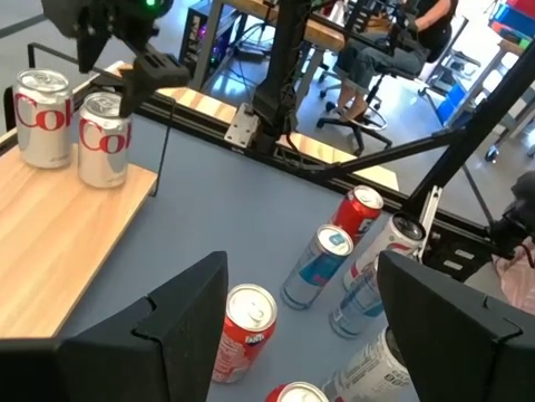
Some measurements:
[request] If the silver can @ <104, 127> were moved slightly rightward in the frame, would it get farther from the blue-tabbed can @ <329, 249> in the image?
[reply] no
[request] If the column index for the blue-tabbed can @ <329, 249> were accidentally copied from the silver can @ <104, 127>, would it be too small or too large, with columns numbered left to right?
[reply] too small
